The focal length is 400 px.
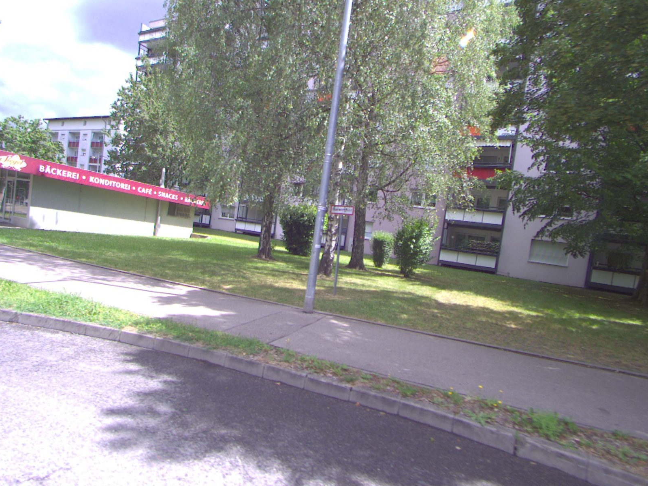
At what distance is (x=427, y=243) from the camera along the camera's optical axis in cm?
1616

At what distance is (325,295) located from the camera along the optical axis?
936 centimetres

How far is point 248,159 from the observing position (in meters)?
9.98

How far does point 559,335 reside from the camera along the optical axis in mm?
8261

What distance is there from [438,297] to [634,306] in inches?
383

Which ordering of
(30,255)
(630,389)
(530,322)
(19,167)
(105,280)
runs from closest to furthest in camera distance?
(630,389)
(105,280)
(530,322)
(30,255)
(19,167)

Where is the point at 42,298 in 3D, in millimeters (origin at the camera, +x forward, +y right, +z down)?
(5523, -4056, 765)

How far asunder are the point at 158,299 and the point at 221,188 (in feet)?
8.42

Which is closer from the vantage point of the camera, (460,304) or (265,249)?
(460,304)

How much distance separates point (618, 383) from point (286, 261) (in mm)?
13286

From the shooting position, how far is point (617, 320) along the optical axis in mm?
11781

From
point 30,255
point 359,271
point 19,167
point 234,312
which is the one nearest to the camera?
point 234,312

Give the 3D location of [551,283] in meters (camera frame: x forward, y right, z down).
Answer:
(24.16, 13.25, 2.32)

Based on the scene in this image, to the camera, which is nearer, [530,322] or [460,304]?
[530,322]

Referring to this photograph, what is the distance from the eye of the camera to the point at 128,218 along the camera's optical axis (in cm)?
2418

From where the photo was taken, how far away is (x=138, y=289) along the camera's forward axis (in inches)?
301

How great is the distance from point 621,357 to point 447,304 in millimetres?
4215

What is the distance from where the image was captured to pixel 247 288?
9.05 meters

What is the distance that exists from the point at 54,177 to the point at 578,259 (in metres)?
29.8

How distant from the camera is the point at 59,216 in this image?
20.5 m

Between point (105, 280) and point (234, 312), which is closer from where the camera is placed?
point (234, 312)

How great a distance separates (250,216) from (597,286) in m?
28.7

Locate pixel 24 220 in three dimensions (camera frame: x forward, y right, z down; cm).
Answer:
(1961, -1534, -109)
